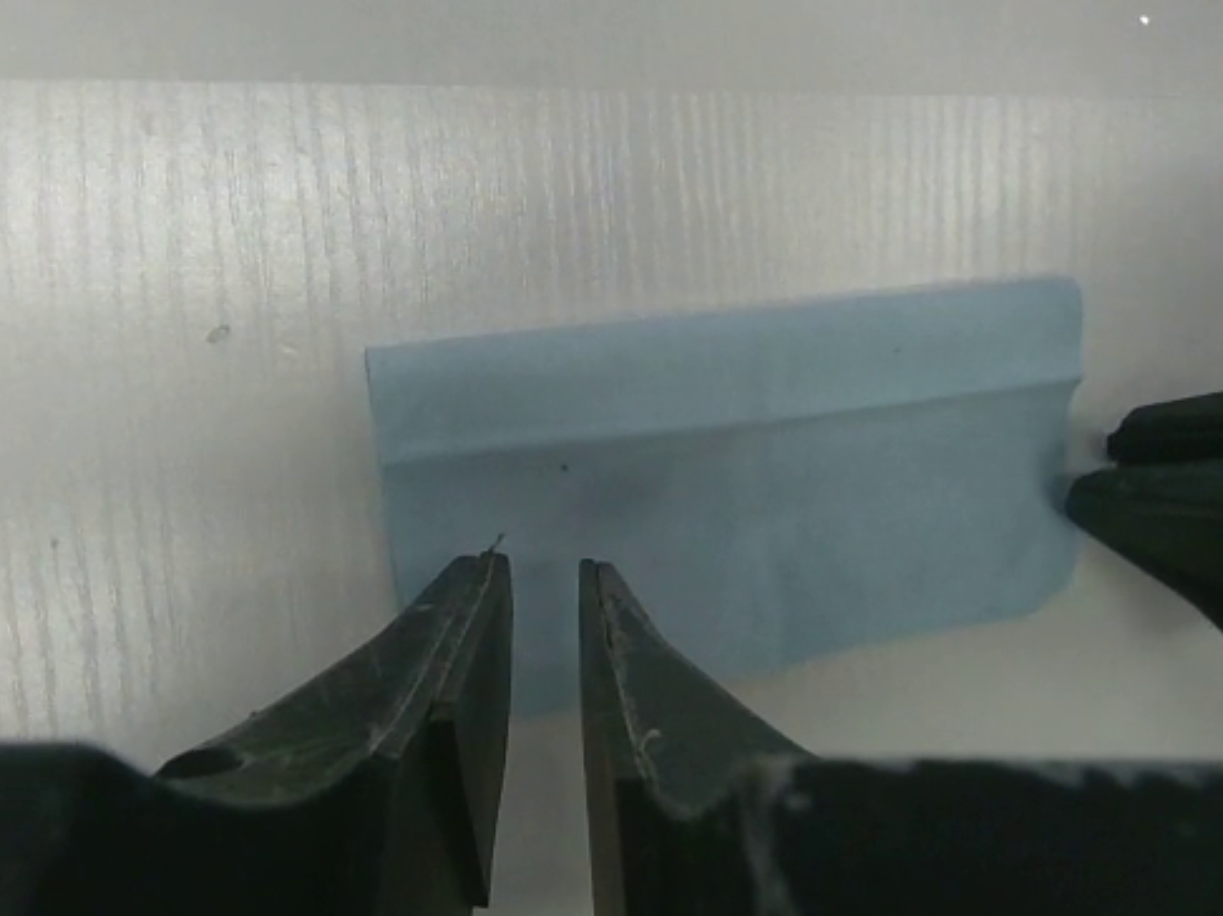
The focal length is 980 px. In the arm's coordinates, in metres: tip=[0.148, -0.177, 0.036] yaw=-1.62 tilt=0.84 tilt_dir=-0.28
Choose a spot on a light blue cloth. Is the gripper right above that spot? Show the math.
Light blue cloth: at (814, 481)
Spot straight below the gripper: (494, 537)
Error right in the picture ≈ 0.063 m
Error up in the picture ≈ 0.009 m
Picture right, in the arm's axes = (cos(yaw), sin(yaw)) = (cos(-1.62), sin(-1.62)) = (-0.049, -0.999)
Picture up, in the arm's axes = (-sin(yaw), cos(yaw)) = (0.999, -0.049)
Move = error right * picture right + error up * picture up = 0.063 * (-0.049, -0.999) + 0.009 * (0.999, -0.049) = (0.006, -0.063) m
New position = tip + move = (0.148, -0.177) + (0.006, -0.063) = (0.154, -0.240) m
Length of the move = sqrt(0.006^2 + (-0.063)^2) = 0.063 m
Lined up (within 0.02 m)? 0.063 >= 0.02, so no
